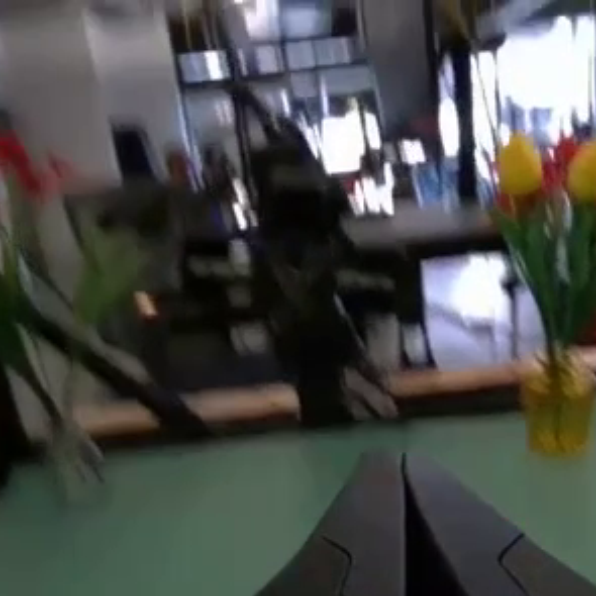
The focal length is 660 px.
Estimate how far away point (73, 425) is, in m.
0.66
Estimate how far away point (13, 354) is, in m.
0.61
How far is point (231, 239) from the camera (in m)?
0.57
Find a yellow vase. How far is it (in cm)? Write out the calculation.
Pixel: (558, 384)
Edge pixels: (559, 356), (559, 455)
Size in the image = 455 - 356 = 99 px
Physical size ≈ 9.8 cm
Distance = focal length · physical size / size in the image = 660 · 9.8 / 99 = 65.3 cm
